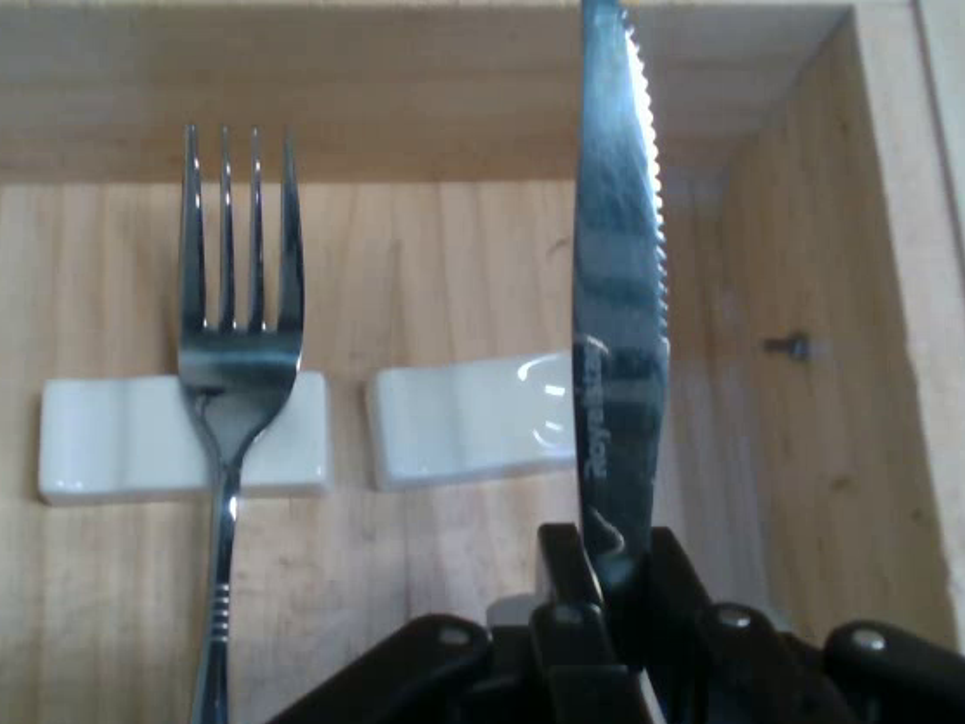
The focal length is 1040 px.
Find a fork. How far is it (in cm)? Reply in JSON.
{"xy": [238, 347], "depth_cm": 27.5}
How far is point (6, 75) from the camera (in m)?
0.25
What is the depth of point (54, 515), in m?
0.28
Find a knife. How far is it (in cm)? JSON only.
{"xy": [621, 312], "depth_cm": 16.6}
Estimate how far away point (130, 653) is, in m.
0.28
